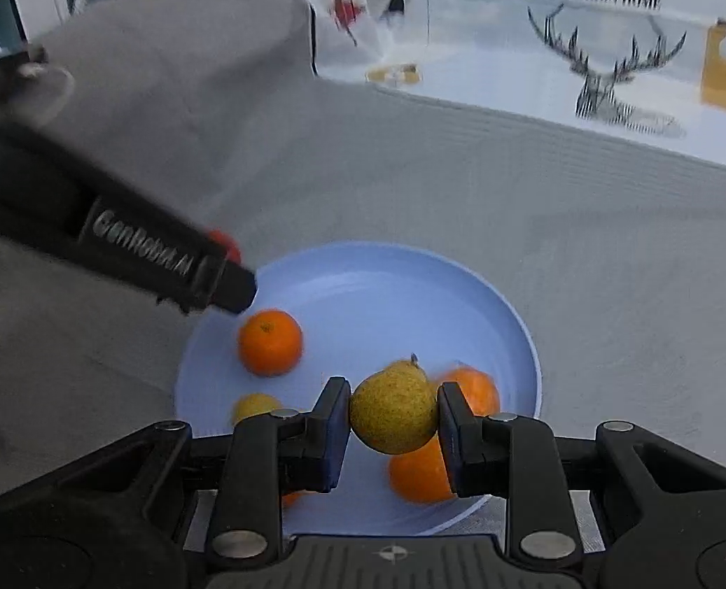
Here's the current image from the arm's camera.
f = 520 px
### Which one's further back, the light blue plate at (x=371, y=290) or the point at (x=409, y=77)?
The point at (x=409, y=77).

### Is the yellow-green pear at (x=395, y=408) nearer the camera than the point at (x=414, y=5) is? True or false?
True.

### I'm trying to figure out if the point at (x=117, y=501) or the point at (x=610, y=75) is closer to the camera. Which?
The point at (x=117, y=501).

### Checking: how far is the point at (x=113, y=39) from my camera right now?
About 13.5 inches.

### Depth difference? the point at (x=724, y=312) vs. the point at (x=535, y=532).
About 9.3 inches.

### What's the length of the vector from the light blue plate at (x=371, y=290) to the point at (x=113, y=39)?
About 11.2 inches.

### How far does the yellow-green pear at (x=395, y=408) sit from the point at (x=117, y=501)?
About 2.9 inches.

